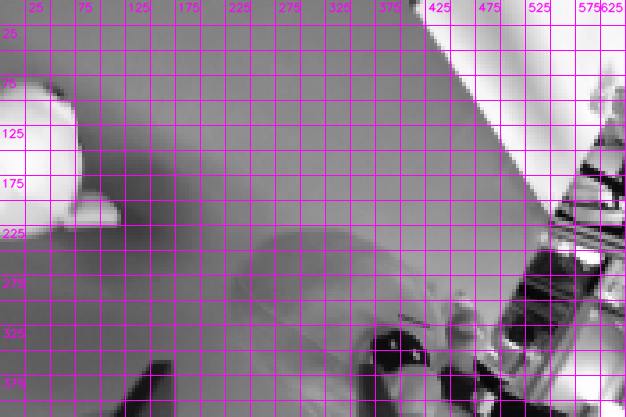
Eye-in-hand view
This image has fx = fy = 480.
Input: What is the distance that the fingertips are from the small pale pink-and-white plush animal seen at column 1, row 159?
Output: Approx. 9.6 inches
